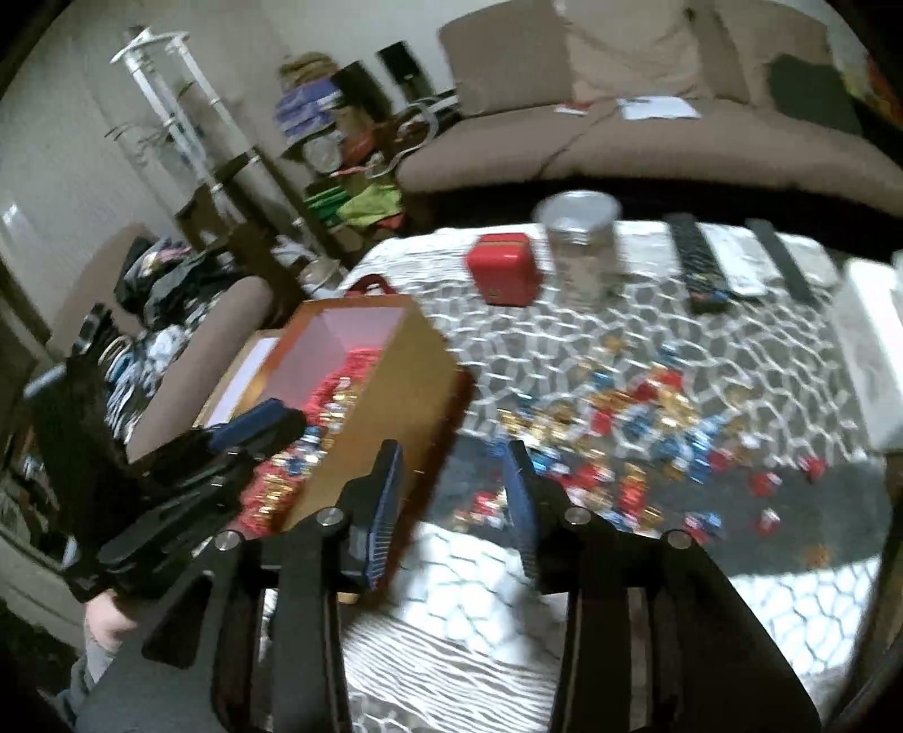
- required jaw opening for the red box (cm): 7.4
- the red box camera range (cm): 37.3
